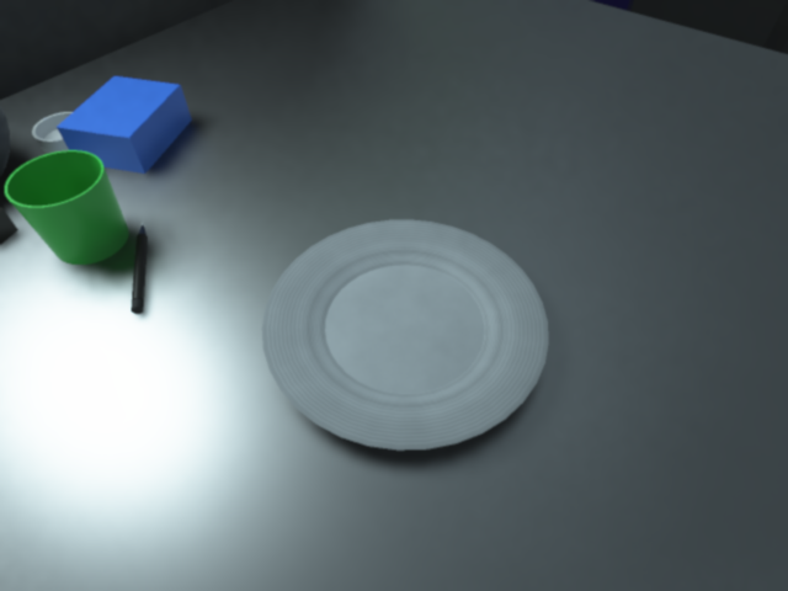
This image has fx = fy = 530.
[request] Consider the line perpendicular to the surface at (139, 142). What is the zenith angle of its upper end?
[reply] 90 deg.
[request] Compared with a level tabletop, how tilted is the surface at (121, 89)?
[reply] 0 deg.
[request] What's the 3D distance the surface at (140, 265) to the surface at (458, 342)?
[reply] 10.6 inches.
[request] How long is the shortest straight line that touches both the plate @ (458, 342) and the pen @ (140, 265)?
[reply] 3.9 inches.
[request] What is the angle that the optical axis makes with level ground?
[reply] 50 deg.
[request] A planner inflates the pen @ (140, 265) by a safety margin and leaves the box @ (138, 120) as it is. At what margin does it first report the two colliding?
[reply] 3.1 inches.
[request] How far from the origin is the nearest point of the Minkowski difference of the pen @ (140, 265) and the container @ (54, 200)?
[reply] 0.4 inches.
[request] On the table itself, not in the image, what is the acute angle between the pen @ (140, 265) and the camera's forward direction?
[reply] 15 deg.
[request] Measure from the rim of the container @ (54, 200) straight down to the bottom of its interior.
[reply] 2.6 inches.
